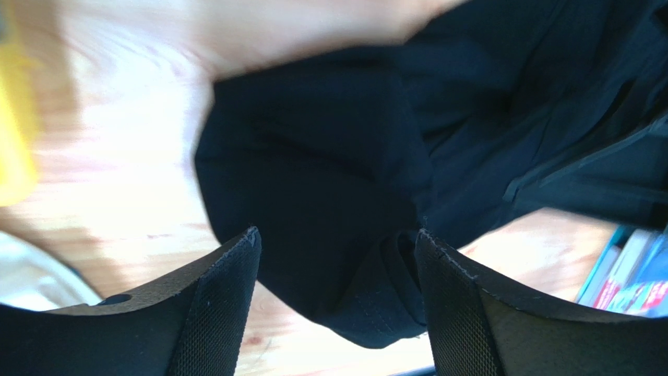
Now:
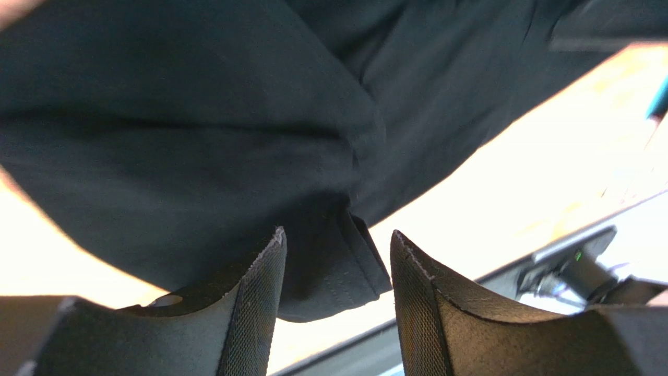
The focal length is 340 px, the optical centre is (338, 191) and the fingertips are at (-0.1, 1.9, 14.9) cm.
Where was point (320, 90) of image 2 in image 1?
[403, 154]
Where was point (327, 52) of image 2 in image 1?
[418, 133]
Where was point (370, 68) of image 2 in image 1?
[437, 150]
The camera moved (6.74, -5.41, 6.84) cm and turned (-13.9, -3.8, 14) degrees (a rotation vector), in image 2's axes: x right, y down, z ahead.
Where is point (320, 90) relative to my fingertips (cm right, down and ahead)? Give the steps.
Match in image 1: (403, 154)
Lens distortion: small
With the camera's turn undone = (403, 154) rotated by (13.9, 3.8, -14) degrees = (409, 47)
Disparity in x = 409 - 320 = 89 px
Pixels from centre = 409 - 338 = 71 px
Depth = (focal length × move right - pixels from centre × move ahead) / disparity = (340 × 6.74 - 71 × 6.84) / 89 = (2291.6 - 485.64) / 89 = 1805.96 / 89 = 20.3 cm
Right of the camera = (x - centre x) × depth / focal length = (320 - 338) × 20.3 / 340 = -1.1 cm
Down from the camera = (y - centre y) × depth / focal length = (90 - 191) × 20.3 / 340 = -6.0 cm
From the fingertips = (right, down, depth) - fingertips = (-1.1, -6.0, 20.3) - (-0.1, 1.9, 14.9) = (-1.0, -7.9, 5.4) cm
Between the fingers? no
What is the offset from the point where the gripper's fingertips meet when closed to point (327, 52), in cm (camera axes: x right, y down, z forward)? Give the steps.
Match in image 1: (418, 133)
Lens distortion: small
With the camera's turn undone = (418, 133) rotated by (13.9, 3.8, -14) degrees = (421, 18)
Disparity in x = 421 - 327 = 94 px
Pixels from centre = 421 - 338 = 83 px
Depth = (focal length × move right - pixels from centre × move ahead) / disparity = (340 × 6.74 - 83 × 6.84) / 94 = (2291.6 - 567.72) / 94 = 1723.88 / 94 = 18.3 cm
Right of the camera = (x - centre x) × depth / focal length = (327 - 338) × 18.3 / 340 = -0.6 cm
Down from the camera = (y - centre y) × depth / focal length = (52 - 191) × 18.3 / 340 = -7.5 cm
From the fingertips = (right, down, depth) - fingertips = (-0.6, -7.5, 18.3) - (-0.1, 1.9, 14.9) = (-0.5, -9.4, 3.4) cm
Between the fingers? no
